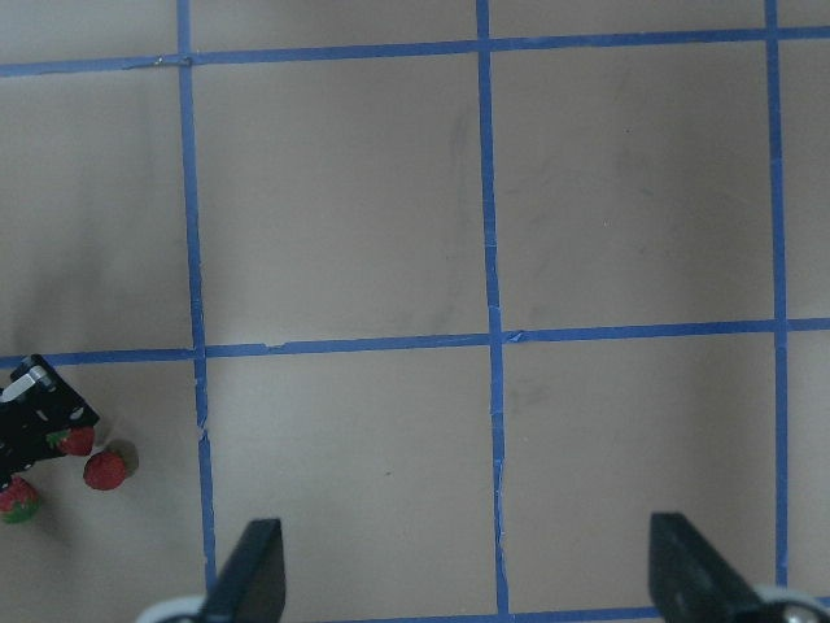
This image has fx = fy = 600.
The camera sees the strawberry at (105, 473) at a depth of 47.7 centimeters.
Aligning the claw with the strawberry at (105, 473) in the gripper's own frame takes 26.2 centimeters to the left and 10.1 centimeters down.
